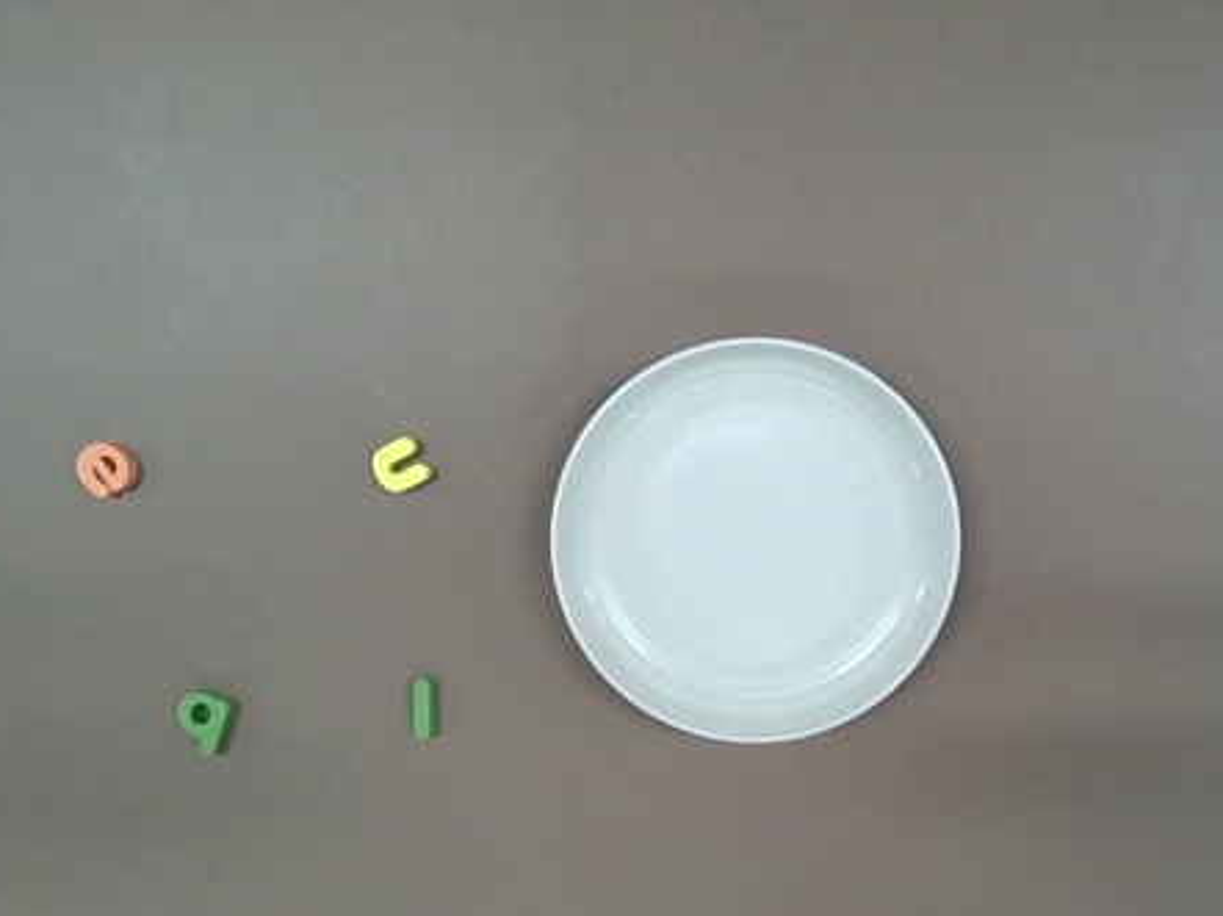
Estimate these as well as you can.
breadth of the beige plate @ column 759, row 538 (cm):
20.0
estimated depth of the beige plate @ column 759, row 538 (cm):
53.7
